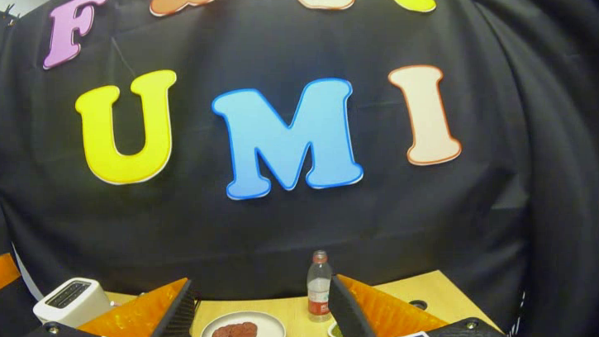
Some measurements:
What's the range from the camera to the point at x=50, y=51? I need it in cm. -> Close to 49.1 cm.
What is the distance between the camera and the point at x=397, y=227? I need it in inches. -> Its depth is about 26.7 in.
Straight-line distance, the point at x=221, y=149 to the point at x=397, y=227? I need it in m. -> Around 0.522 m, point to point.
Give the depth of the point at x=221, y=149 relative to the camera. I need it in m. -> Roughly 0.623 m.
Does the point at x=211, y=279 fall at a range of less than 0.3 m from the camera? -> no
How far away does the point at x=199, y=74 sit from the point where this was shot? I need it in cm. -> Roughly 59.5 cm from the viewpoint.
